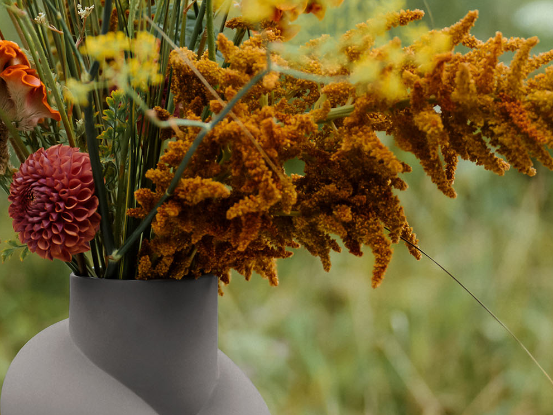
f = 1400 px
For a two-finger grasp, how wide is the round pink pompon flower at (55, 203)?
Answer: about 6.5 centimetres
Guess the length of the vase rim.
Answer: about 8.9 centimetres
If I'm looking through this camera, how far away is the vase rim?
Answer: about 84.7 centimetres
